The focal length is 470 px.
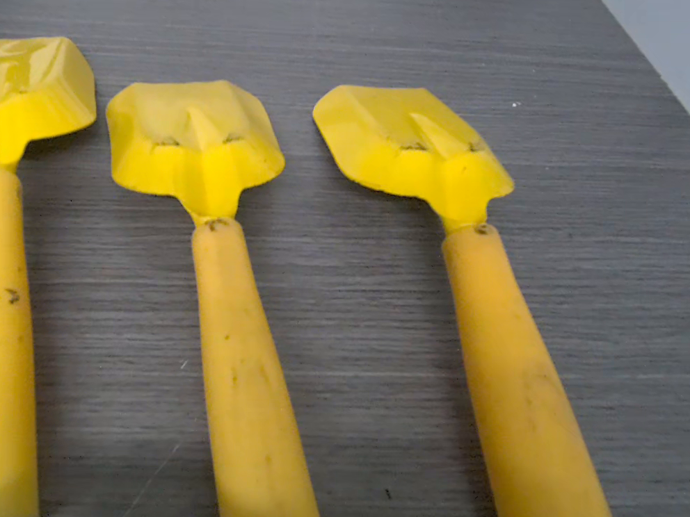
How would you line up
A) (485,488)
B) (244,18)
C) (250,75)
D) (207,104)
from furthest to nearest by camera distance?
(244,18), (250,75), (207,104), (485,488)

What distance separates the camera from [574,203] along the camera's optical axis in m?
0.243

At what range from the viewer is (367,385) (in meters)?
0.159

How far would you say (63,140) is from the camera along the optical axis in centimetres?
18.4

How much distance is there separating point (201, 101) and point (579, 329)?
164 mm

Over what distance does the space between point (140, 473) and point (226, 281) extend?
5.8 cm

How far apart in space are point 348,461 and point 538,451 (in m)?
0.050

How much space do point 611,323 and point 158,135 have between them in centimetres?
18.2

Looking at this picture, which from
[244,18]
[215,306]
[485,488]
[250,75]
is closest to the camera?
[215,306]

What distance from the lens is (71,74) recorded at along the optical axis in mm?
170

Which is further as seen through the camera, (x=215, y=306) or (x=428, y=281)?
(x=428, y=281)

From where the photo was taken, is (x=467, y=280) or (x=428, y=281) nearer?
(x=467, y=280)

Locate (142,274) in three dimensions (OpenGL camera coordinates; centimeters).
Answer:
(-7.3, -0.5, -15.8)

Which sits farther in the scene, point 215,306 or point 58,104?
point 58,104

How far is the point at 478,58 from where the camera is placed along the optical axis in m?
0.302

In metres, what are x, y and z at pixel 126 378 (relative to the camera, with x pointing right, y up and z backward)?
(-0.069, -0.036, -0.136)

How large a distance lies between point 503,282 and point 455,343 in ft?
0.093

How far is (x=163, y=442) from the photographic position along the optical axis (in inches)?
5.08

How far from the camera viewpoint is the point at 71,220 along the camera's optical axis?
162mm

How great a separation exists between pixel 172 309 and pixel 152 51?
0.150m

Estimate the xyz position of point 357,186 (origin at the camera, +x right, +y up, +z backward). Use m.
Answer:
(0.003, 0.029, -0.211)

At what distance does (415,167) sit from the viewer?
186 mm

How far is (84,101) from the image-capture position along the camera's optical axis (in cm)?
16.8
